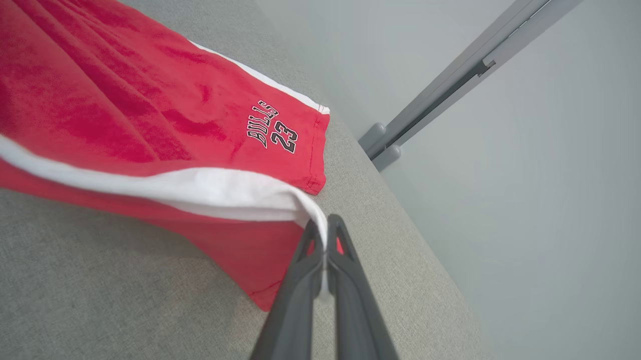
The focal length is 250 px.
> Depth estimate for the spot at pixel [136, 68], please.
The camera is 19.8 centimetres from the spot at pixel [136, 68].
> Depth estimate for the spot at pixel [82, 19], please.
The camera is 18.5 centimetres from the spot at pixel [82, 19].
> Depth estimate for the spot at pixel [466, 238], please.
The camera is 60.2 centimetres from the spot at pixel [466, 238].
